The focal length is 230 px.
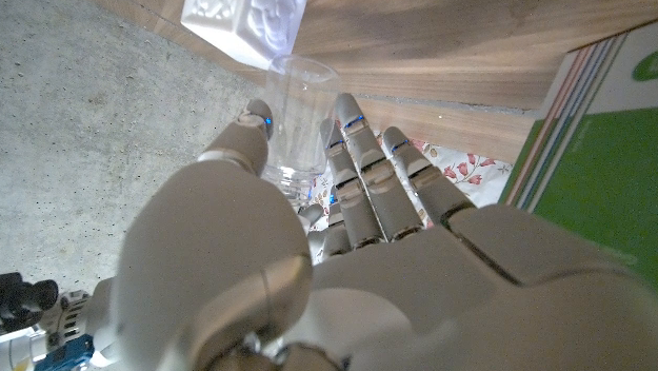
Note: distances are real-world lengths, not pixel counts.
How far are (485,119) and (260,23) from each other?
0.255 m

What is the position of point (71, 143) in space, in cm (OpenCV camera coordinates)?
(-59.6, -8.8, 52.4)

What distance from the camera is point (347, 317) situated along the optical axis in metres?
0.054

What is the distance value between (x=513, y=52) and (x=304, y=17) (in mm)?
157

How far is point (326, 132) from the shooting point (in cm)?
14.0

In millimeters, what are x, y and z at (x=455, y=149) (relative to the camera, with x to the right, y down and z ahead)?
(261, -69, 496)

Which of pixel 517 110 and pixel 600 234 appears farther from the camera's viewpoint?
pixel 517 110

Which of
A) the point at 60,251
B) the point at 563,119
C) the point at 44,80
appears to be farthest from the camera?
the point at 60,251

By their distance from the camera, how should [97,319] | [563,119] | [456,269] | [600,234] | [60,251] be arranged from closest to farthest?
[456,269]
[600,234]
[563,119]
[97,319]
[60,251]

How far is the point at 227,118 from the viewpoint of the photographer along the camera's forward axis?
0.711 meters

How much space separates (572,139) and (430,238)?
10.2 cm

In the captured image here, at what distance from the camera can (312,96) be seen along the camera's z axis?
13.1 centimetres

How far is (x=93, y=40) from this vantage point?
501 millimetres

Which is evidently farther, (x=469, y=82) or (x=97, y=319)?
(x=469, y=82)

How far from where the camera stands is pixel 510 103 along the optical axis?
8.44 inches

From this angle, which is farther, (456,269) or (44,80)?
(44,80)

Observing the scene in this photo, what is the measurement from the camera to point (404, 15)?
6.09 inches

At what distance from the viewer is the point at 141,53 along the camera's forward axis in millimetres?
553

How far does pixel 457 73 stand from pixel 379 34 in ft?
0.235

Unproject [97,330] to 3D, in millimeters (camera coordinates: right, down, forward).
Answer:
(-161, 92, 155)

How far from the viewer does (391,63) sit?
0.753 ft

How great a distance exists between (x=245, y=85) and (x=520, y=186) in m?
0.741

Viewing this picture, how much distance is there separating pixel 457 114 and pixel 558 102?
173 millimetres
